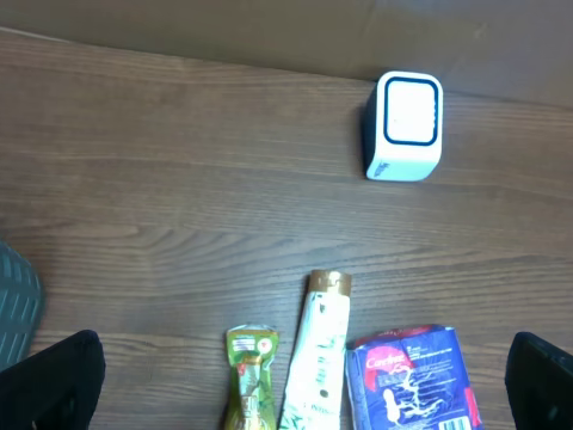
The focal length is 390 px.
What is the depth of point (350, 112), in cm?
56.5
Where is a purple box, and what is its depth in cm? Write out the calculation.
Pixel: (411, 392)
Endpoints: (348, 390), (467, 375)
Apparent span = sqrt((467 - 348)^2 + (390 - 375)^2) = 120 px
True span ≈ 12.8 cm
Depth = focal length * true span / apparent span = 390 * 12.8 / 120 = 41.6 cm
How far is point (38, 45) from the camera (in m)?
0.517
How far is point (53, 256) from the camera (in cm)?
43.7
